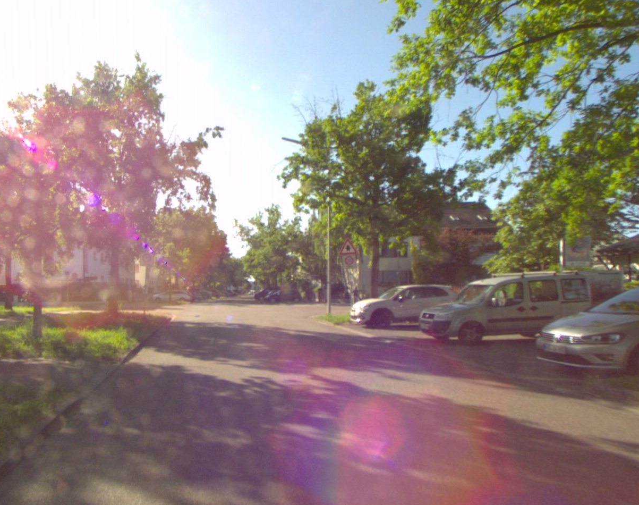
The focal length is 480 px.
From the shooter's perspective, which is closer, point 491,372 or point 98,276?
point 491,372

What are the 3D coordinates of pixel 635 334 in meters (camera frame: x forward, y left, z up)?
(8.78, -4.62, -1.30)

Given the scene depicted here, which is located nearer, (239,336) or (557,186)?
(557,186)

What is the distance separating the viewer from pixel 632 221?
46868 mm

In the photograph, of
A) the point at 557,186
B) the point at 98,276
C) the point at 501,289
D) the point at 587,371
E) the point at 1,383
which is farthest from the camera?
the point at 98,276

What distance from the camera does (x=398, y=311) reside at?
18904 millimetres

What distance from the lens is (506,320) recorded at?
13.9m

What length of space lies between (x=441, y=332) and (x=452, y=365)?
256cm

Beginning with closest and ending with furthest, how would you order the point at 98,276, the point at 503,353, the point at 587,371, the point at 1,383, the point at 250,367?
the point at 1,383 < the point at 587,371 < the point at 250,367 < the point at 503,353 < the point at 98,276

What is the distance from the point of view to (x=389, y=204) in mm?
23287

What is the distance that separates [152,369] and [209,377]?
5.58 feet

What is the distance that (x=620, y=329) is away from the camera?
9177mm

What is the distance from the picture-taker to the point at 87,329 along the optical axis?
581 inches

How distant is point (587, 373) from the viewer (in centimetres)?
885

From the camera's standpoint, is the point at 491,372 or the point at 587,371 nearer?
the point at 587,371

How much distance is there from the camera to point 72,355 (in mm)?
9743

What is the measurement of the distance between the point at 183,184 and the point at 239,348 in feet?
33.6

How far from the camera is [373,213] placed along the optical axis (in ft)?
72.5

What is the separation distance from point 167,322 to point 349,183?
10176mm

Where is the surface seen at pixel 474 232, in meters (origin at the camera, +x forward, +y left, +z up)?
(44.28, -11.79, 1.44)

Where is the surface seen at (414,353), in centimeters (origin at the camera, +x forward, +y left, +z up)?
(1301, -219, -257)

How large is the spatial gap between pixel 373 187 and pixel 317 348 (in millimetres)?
9724

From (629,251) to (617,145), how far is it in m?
20.3
